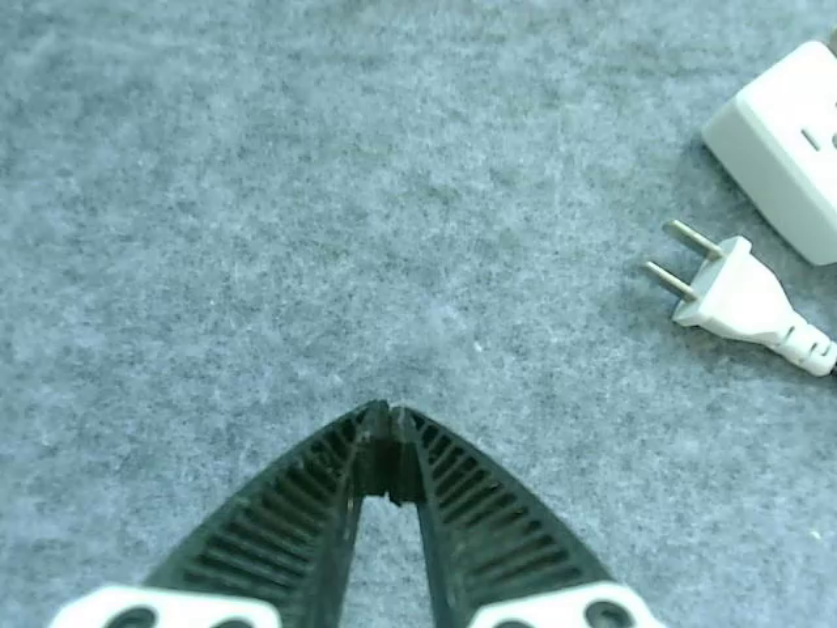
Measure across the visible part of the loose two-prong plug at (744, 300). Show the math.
Actual span ~ 2.0 cm
Endpoints: (730, 340), (760, 261)
Span in the image = sqrt((760 - 730)**2 + (340 - 261)**2) = 85 px
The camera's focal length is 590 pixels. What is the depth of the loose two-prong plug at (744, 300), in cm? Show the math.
Depth = focal length * actual span / span in the image = 590 * 2.0 / 85 = 13.9 cm
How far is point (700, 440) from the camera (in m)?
0.146
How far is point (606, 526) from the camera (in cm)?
14.2
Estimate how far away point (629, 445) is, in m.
0.145
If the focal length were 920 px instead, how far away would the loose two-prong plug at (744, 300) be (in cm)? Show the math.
Depth = focal length * actual span / span in the image = 920 * 2.0 / 85 = 21.6 cm
